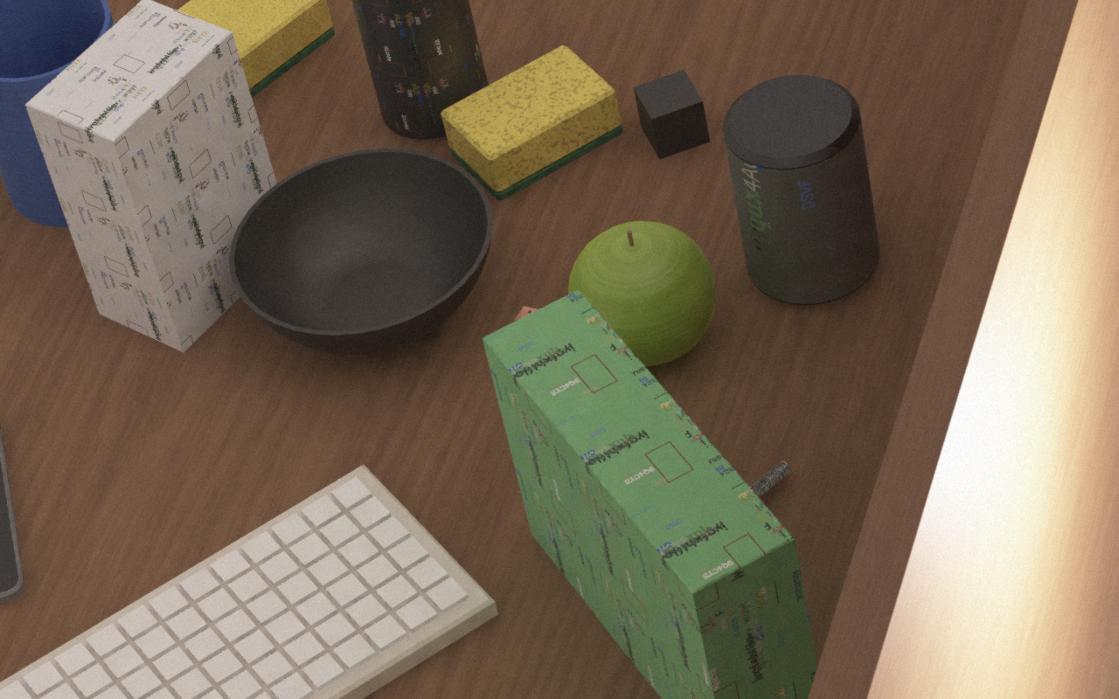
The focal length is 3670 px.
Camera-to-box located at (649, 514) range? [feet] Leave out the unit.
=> 5.6
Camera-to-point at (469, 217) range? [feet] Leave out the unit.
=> 6.8
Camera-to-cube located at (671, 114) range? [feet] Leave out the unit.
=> 6.9
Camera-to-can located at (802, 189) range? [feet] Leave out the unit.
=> 6.4
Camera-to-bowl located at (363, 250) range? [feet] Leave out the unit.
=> 6.9
